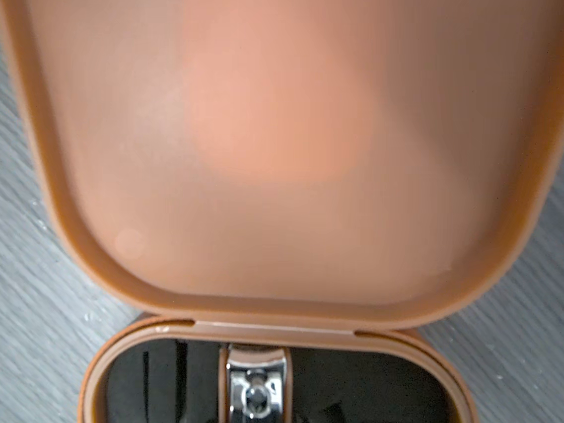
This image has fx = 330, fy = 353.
(1) From where the camera stands, is the spot at (x=258, y=342) or the spot at (x=10, y=409) closer?
Solution: The spot at (x=258, y=342).
(2) How far from the camera would you say the spot at (x=397, y=385) is?
Solution: About 9.2 cm.
(3) Estimate depth: the spot at (x=278, y=1).
Solution: About 7.6 cm.
(4) Work out how far the spot at (x=114, y=40) is from the camera's viewpoint.
Solution: About 7.4 cm.
(5) What's the camera's distance to the spot at (x=444, y=307)?
Solution: About 9.3 cm.
(6) How far do you reckon the spot at (x=114, y=40) is from the spot at (x=397, y=385)?
Solution: About 10.7 cm.
(7) Can you tell how far the spot at (x=549, y=216) is from the camera?
Solution: About 9.5 cm.
